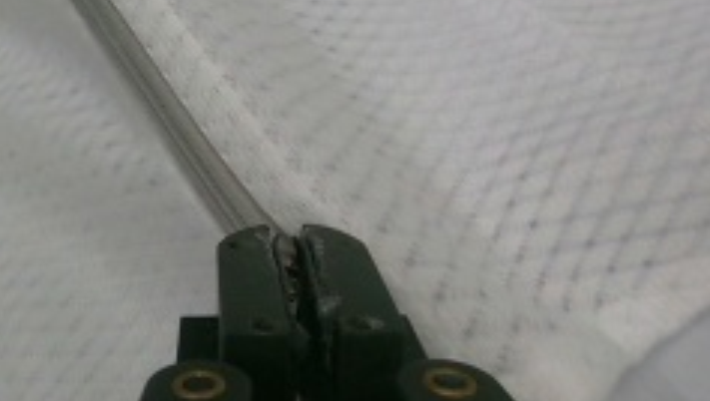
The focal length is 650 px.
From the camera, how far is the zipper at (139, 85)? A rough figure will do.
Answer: 15 cm
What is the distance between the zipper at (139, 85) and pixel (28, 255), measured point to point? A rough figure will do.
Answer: 5 cm
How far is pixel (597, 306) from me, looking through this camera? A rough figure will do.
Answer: 13 cm
